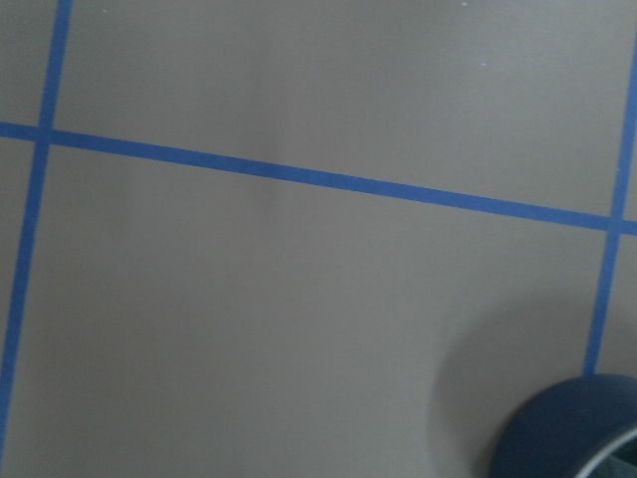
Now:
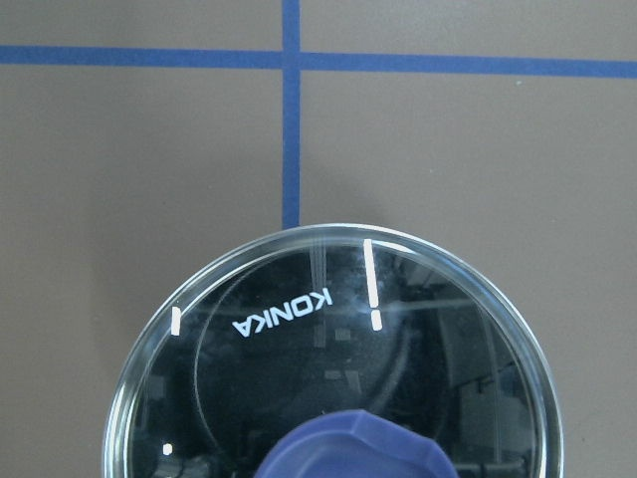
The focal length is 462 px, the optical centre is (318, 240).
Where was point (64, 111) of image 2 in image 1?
[434, 241]
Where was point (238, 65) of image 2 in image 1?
[573, 223]
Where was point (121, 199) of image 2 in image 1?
[466, 316]
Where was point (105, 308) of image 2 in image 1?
[437, 401]
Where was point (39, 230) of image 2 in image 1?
[398, 332]
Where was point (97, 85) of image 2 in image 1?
[463, 224]
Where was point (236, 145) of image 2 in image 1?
[561, 286]
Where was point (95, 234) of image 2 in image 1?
[440, 341]
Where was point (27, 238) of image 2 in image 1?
[387, 337]
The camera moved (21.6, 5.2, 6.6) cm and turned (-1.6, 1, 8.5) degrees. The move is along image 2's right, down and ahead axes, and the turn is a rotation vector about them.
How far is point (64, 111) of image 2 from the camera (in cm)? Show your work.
In image 1: (434, 241)
Lens distortion: small
With the camera's turn undone = (434, 241) rotated by (1.6, -1, -8.5) degrees = (424, 212)
Shift in x = 424 - 64 = 360 px
Pixels from centre = 424 - 318 = 106 px
Depth = (focal length · move right - pixels from centre · move ahead) / shift = (462 · 21.6 - 106 · 6.6) / 360 = (9979.2 - 699.6) / 360 = 9279.6 / 360 = 25.8 cm
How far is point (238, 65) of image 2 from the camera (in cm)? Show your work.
In image 1: (573, 223)
Lens distortion: small
With the camera's turn undone = (573, 223) rotated by (1.6, -1, -8.5) degrees = (557, 174)
Shift in x = 557 - 238 = 319 px
Pixels from centre = 557 - 318 = 239 px
Depth = (focal length · move right - pixels from centre · move ahead) / shift = (462 · 21.6 - 239 · 6.6) / 319 = (9979.2 - 1577.4) / 319 = 8401.8 / 319 = 26.3 cm
